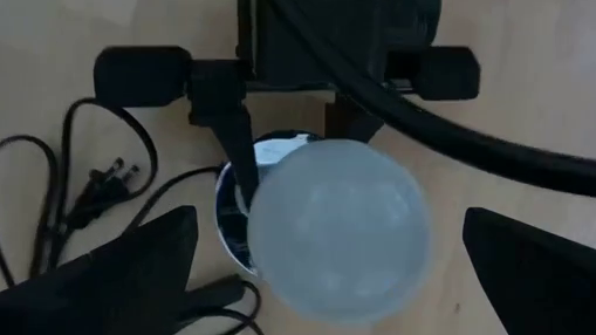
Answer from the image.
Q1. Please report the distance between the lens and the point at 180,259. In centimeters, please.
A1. 9.6

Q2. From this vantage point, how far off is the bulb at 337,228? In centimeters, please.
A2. 12.2

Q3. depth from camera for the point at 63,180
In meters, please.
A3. 0.236

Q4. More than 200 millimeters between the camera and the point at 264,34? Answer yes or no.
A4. No

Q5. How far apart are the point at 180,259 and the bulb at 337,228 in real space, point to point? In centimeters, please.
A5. 5.0

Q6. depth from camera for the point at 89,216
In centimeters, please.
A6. 23.7

